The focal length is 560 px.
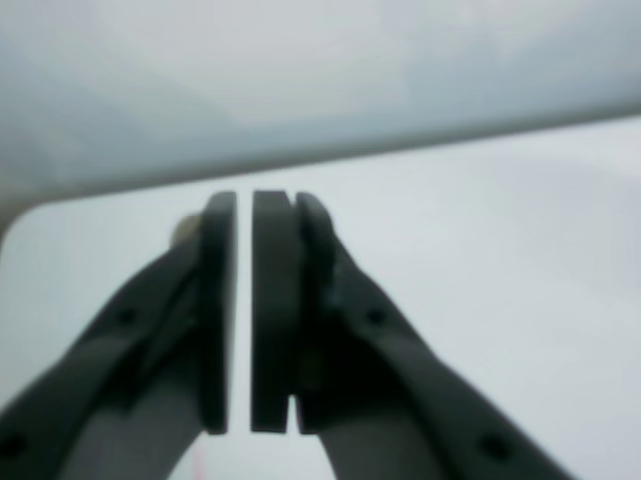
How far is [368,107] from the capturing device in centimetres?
62.5

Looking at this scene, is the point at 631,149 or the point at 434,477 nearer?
the point at 434,477

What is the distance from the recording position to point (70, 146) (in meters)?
0.631

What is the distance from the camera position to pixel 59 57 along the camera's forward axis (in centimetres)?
54.3

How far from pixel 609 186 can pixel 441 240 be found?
0.513ft

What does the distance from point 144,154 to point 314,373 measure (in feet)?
1.980

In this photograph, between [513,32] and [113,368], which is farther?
[513,32]

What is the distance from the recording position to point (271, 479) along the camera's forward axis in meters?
0.420

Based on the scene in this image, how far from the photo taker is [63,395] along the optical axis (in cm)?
6.6

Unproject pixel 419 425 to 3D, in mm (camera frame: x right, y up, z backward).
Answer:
(12, -22, -68)

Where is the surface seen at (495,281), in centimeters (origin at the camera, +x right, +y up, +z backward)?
(14.6, -3.6, -49.4)

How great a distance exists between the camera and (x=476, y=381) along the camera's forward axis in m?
0.446

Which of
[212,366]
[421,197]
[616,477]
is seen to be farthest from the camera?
[421,197]

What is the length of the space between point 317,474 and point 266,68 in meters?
0.389

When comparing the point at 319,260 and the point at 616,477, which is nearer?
the point at 319,260

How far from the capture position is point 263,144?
0.650m

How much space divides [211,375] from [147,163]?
1.996 feet

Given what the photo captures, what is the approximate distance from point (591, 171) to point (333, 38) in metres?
0.270

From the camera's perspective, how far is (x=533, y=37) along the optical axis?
589 millimetres

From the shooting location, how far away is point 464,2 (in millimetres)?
550

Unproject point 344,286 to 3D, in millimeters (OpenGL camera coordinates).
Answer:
(4, -8, -95)

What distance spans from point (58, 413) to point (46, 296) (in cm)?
53.2

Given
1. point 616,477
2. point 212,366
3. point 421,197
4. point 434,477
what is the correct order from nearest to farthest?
point 434,477 < point 212,366 < point 616,477 < point 421,197
